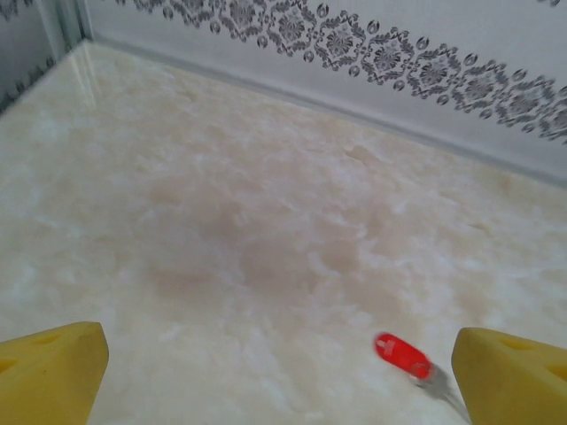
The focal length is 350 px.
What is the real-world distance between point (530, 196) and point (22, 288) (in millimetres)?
543

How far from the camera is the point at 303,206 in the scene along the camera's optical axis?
0.35 m

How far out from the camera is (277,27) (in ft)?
1.35

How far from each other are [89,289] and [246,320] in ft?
0.40

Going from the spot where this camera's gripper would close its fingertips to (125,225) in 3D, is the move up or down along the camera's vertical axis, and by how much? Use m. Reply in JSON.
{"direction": "up", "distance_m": 0.026}

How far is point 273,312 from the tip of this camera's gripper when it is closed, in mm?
194

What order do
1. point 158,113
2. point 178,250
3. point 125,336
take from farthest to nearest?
point 158,113
point 178,250
point 125,336

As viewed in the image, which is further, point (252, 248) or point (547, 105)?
point (547, 105)

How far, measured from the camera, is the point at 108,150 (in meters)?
0.34

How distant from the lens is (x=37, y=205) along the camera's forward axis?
292 mm

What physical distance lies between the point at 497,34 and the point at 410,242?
0.806 feet

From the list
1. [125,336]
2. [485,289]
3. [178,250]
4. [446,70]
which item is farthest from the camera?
[446,70]

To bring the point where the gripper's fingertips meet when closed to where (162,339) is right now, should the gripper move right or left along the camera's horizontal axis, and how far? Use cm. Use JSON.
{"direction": "left", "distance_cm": 8.5}

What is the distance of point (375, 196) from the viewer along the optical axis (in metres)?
0.38

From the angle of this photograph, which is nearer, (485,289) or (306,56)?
(485,289)

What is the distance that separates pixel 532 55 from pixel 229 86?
13.60 inches

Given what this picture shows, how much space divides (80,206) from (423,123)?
425mm

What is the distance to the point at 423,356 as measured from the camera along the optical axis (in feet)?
0.92

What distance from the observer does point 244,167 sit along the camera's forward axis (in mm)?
363

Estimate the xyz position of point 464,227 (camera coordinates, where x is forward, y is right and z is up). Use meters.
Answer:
(0.379, 0.205, -0.014)

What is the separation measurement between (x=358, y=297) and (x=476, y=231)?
0.17 meters

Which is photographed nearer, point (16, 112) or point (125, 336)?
point (125, 336)

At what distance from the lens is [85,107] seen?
0.37 meters

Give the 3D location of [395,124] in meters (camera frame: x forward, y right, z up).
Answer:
(0.480, 0.163, 0.126)

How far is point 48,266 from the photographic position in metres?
0.27

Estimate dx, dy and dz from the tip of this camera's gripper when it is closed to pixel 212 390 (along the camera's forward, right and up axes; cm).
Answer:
(14.8, -4.6, -8.7)

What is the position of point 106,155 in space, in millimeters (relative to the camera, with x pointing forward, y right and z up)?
(336, -166, 58)
